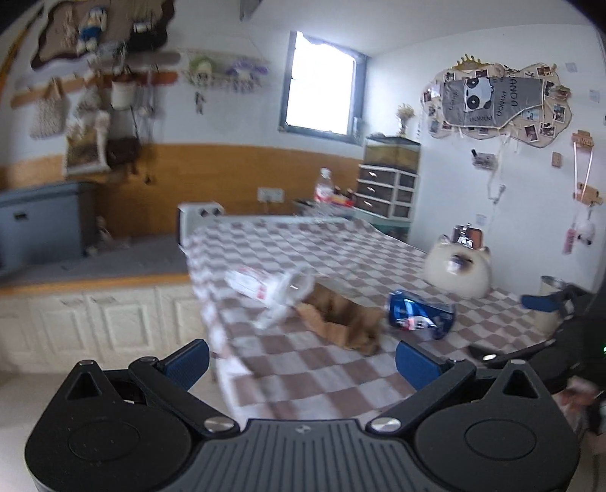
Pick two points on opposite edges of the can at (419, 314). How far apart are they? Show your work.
Real span ≈ 4.4 cm
Edges: (415, 331), (424, 300)
Span in pixels = sqrt((424 - 415)^2 + (331 - 300)^2) = 32 px
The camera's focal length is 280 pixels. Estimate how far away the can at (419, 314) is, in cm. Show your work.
Depth = focal length * real span / span in pixels = 280 * 4.4 / 32 = 38.5 cm
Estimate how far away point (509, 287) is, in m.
1.052
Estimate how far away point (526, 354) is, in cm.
17.8
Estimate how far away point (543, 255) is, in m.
0.874
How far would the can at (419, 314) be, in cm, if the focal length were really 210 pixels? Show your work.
Depth = focal length * real span / span in pixels = 210 * 4.4 / 32 = 28.9 cm
